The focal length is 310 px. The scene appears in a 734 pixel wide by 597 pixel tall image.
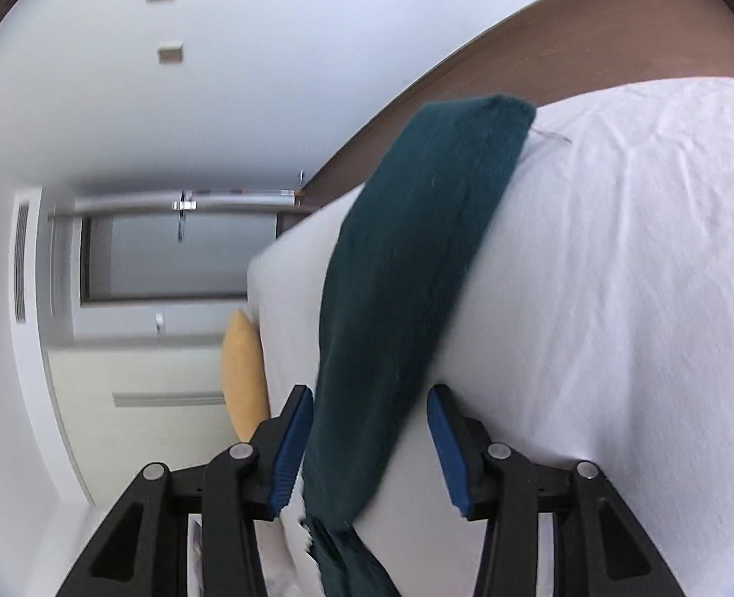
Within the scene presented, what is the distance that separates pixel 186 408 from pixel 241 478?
8.173 feet

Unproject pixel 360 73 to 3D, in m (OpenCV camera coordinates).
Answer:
(-0.031, -1.100, 1.230)

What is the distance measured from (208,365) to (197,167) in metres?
1.475

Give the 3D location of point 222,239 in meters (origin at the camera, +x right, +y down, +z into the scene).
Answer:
(-1.499, -0.612, 2.932)

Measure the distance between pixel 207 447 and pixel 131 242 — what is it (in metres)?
2.142

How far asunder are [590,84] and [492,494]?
3.725 feet

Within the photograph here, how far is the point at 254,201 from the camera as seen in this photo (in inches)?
85.88

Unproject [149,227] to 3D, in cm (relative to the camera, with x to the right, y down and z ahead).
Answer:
(-222.9, -74.0, 255.8)

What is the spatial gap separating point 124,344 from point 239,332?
191.4 centimetres

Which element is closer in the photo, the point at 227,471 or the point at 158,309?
the point at 227,471

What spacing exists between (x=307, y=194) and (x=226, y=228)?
1035 millimetres

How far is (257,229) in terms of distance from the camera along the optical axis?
10.181 feet

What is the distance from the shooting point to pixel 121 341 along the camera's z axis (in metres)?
1.946

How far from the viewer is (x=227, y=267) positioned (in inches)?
116.66

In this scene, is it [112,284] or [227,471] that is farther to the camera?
[112,284]

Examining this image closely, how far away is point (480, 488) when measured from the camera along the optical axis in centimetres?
6.3

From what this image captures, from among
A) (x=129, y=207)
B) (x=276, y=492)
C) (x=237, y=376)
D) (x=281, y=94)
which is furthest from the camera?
(x=129, y=207)

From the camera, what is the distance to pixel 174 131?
1421 millimetres

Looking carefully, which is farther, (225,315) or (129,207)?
(225,315)

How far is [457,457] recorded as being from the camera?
0.246ft

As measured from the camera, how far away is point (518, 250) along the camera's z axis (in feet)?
0.314

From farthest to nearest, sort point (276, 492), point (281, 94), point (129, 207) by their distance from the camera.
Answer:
point (129, 207) > point (281, 94) > point (276, 492)

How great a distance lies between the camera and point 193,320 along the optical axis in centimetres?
238.5
